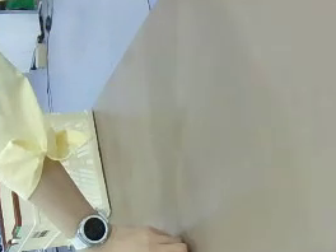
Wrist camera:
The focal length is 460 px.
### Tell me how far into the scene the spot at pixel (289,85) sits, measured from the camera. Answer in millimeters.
459 millimeters.

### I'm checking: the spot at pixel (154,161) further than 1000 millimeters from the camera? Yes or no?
No.

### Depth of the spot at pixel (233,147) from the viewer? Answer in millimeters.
552 millimeters.

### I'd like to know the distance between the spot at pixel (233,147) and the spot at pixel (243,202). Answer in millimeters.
69 millimeters.

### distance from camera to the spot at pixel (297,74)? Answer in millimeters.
448 millimeters.

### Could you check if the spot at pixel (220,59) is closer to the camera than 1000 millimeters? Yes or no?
Yes.

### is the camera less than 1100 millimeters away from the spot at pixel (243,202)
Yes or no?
Yes.

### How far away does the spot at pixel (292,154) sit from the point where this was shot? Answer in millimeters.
458 millimeters.

